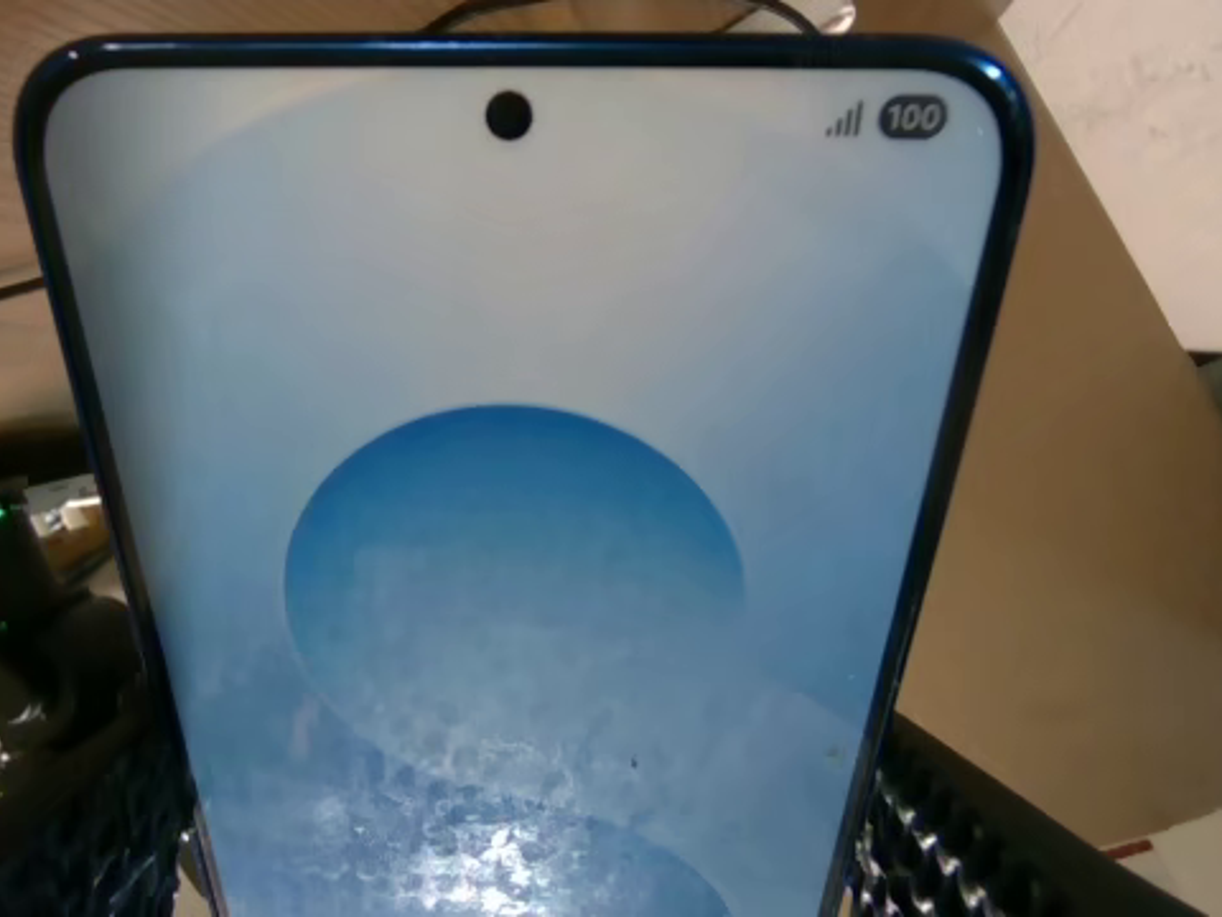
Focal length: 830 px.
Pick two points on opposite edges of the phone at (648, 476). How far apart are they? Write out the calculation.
True span ≈ 7.4 cm
Edge pixels: (100, 476), (950, 476)
Apparent span = 950 − 100 = 850 px
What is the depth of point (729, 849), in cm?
8.7
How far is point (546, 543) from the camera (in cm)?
7.4
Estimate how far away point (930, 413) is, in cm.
6.7
